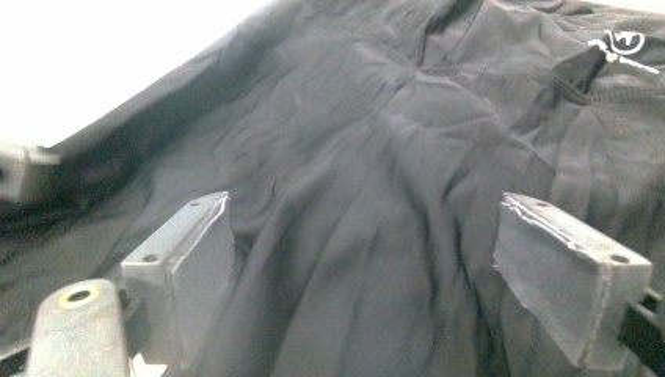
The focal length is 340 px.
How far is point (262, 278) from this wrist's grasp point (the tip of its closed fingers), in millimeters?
66

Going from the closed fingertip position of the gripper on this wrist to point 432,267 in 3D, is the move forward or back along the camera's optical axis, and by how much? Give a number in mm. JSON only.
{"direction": "forward", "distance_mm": 35}

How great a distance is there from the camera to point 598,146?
0.576 ft

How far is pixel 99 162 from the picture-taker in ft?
0.613

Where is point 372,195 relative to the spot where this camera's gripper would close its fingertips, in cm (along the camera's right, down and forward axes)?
(1.2, -0.3, 6.2)

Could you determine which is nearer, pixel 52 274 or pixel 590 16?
pixel 52 274

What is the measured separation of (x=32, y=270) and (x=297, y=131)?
6.12 inches

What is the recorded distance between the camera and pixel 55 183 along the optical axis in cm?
16.5

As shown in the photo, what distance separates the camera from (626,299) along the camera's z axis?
0.208 feet

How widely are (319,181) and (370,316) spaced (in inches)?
2.99

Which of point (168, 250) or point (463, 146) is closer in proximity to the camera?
point (168, 250)

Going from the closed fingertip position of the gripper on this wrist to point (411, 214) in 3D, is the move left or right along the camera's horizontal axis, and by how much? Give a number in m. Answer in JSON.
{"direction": "right", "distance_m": 0.030}

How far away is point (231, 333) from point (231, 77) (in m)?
0.189

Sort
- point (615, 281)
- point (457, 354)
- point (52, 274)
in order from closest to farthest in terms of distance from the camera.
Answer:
point (615, 281)
point (457, 354)
point (52, 274)

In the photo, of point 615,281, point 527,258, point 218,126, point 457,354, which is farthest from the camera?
point 218,126

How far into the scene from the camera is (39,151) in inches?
6.03

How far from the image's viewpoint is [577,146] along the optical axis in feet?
0.582

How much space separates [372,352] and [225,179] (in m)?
0.120

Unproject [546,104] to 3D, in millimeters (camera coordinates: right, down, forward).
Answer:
(126, -49, 199)

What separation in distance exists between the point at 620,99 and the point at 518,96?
5.4 centimetres

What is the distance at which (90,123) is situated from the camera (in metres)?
0.175

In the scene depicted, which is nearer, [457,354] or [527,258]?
[527,258]

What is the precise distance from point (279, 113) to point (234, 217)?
0.081m

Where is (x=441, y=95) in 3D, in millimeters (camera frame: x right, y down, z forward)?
(69, -59, 216)

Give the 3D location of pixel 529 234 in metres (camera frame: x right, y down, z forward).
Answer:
(0.048, 0.011, 0.083)

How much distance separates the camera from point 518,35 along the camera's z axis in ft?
0.805

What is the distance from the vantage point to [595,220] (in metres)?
0.150
